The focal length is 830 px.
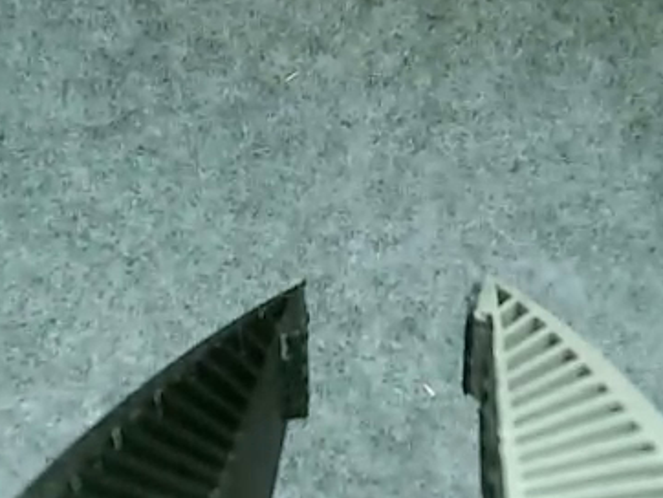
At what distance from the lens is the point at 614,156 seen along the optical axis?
0.176 metres

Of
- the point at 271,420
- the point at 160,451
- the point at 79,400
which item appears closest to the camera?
the point at 160,451

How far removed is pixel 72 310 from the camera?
17.4cm

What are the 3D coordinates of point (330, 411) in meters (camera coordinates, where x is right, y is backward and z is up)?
(0.000, -0.173, -0.033)

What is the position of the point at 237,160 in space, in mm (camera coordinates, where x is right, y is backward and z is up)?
(-20, -176, 19)

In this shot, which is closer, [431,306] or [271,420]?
[271,420]

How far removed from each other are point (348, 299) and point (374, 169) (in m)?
0.028

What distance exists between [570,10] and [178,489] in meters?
0.136

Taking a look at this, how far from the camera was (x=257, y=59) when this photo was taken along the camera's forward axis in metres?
0.177

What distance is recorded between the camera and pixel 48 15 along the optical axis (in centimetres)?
17.7

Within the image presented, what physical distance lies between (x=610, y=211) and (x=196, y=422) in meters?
0.110

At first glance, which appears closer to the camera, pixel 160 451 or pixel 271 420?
pixel 160 451

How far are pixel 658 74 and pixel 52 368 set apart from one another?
14.3cm

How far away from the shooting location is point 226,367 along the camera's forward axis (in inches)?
4.41

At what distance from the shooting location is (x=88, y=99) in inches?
6.95

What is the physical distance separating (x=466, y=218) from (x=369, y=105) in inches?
1.26

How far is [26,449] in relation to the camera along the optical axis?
17.2 cm

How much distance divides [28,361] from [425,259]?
0.084 metres

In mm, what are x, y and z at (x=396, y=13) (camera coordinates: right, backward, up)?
(14, -178, 52)

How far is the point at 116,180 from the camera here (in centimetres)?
17.5

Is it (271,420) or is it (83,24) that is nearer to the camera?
(271,420)

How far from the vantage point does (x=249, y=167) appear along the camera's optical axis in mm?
176

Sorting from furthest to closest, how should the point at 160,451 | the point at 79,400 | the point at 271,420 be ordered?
the point at 79,400 > the point at 271,420 > the point at 160,451
